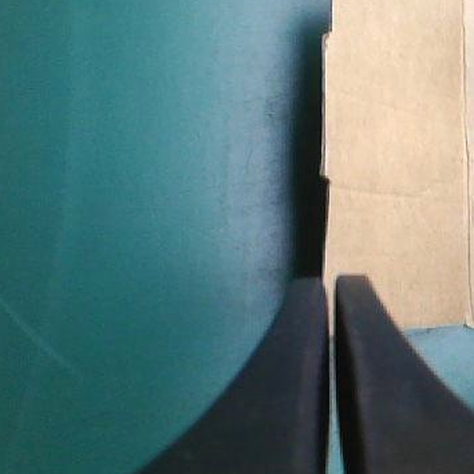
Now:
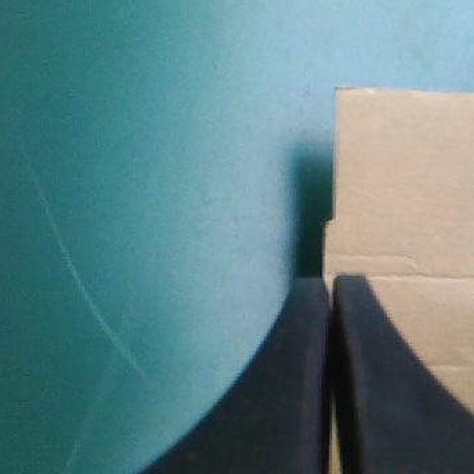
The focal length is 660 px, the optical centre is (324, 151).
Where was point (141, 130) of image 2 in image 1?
[43, 114]
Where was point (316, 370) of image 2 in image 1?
on the gripper
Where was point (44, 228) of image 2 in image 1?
out of view
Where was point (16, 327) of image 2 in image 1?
out of view
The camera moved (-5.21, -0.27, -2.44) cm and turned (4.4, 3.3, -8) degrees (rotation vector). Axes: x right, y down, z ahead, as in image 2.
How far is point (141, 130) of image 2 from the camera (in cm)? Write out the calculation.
Match in image 1: (43, 114)
Lens distortion: small
Corrected for the turn = (43, 114) rotated by (-4.4, -3.3, 8) degrees = (3, 122)
Parallax in x = 3 − 141 = -138 px
Pixels from centre = 3 − 324 = -321 px
Depth = (focal length × move right − pixels from centre × move ahead) ÷ parallax = (660 × (-5.21) − (-321) × (-2.44)) ÷ (-138) = (-3438.6 − 783.24) ÷ (-138) = -4221.84 ÷ (-138) = 30.6 cm
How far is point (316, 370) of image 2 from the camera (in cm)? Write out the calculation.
Match in image 1: it moves with the camera, so can't triangulate
Depth ≈ 8.7 cm
